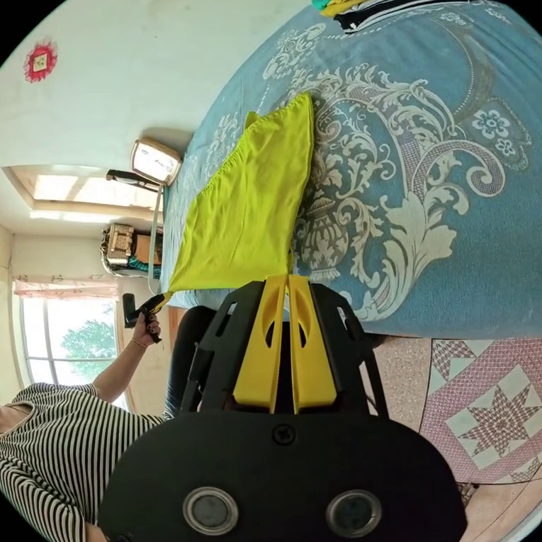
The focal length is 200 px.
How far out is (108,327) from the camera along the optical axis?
3503 mm

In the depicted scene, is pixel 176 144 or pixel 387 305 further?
pixel 176 144

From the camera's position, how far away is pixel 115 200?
2426 mm

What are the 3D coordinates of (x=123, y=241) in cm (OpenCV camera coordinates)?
(-261.1, -55.2, 297.3)

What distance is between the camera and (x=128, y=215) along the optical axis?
2.783 m

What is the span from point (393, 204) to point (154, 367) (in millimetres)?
5267

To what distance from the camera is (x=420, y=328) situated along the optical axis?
0.204 meters

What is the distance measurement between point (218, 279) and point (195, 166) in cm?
96.1

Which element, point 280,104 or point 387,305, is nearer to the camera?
point 387,305

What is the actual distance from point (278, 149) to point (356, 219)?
10.30 inches

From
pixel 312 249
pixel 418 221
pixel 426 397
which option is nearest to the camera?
pixel 418 221

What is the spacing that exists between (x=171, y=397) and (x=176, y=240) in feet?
3.424

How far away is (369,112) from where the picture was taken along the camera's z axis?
244 mm

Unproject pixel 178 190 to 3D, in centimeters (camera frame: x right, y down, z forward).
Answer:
(-76.3, -66.1, 148.2)

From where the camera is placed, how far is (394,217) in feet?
0.707

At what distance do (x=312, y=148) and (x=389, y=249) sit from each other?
0.241 metres

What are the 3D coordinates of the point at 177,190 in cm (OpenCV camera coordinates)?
(-79.7, -68.1, 152.3)

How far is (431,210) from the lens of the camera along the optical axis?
176 mm

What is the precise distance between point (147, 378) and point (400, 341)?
5102mm

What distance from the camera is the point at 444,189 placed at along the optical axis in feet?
0.527

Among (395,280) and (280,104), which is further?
(280,104)

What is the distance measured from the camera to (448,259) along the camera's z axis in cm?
16.0

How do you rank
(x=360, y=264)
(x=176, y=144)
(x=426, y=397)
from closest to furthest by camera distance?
1. (x=360, y=264)
2. (x=426, y=397)
3. (x=176, y=144)
